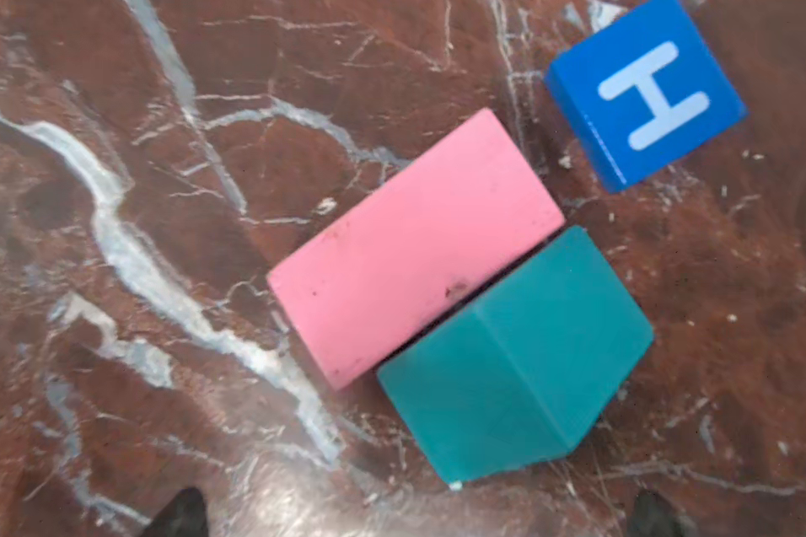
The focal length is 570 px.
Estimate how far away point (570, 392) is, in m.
0.110
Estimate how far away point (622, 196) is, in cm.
13.4
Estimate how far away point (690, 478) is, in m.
0.127
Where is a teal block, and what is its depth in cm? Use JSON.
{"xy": [501, 387], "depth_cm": 11.2}
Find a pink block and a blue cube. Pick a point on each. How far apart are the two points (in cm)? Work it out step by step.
Pink block: at (461, 212), depth ≈ 12.5 cm
Blue cube: at (642, 88), depth ≈ 12.0 cm
Gap in the image plane ≈ 4.5 cm
Depth gap = 12.5 − 12.0 = 0.5 cm
Distance = √(gap in the image plane² + depth gap²) = √(4.5² + 0.5²) = 4.5 cm
